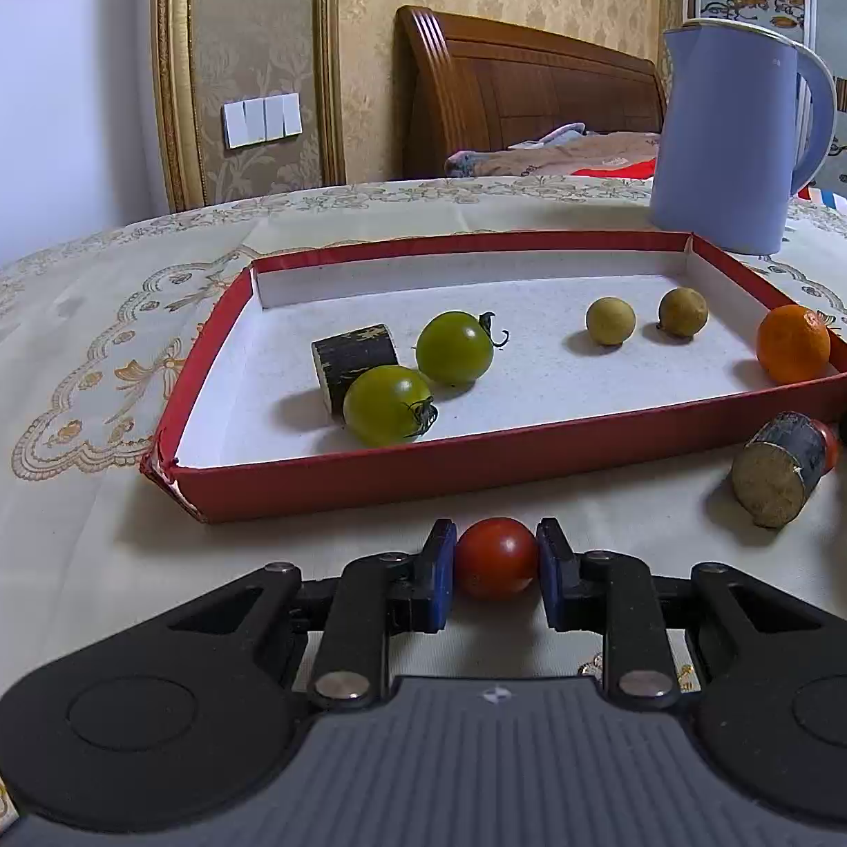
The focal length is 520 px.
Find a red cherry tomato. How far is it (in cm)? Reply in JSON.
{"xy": [497, 559], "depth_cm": 13.2}
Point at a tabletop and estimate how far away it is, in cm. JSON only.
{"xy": [86, 537], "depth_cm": 15.7}
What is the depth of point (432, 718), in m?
0.054
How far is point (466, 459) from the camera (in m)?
0.175
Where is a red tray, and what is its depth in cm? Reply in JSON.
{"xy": [521, 461], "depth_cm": 18.4}
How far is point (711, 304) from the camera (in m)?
0.332
